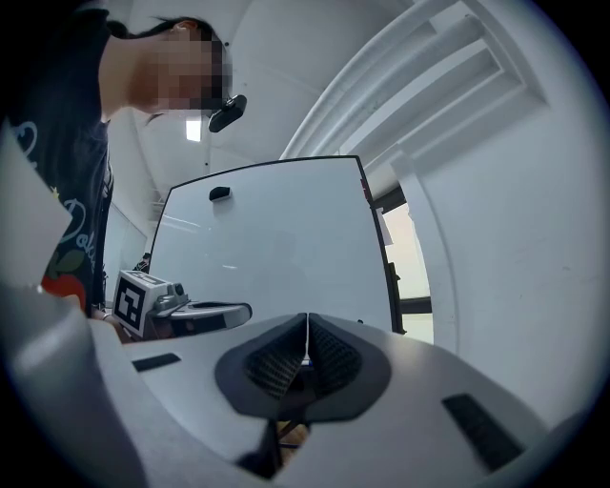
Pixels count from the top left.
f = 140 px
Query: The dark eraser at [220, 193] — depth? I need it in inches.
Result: It's about 24.5 inches away.
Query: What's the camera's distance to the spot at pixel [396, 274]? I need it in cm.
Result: 47.6 centimetres.
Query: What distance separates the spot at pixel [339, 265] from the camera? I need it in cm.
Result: I'd say 51.3 centimetres.
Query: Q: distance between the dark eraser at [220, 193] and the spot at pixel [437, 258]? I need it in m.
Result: I'd say 1.090 metres.
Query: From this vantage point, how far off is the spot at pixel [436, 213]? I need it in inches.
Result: Approximately 22.6 inches.
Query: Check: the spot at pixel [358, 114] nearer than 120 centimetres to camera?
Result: Yes
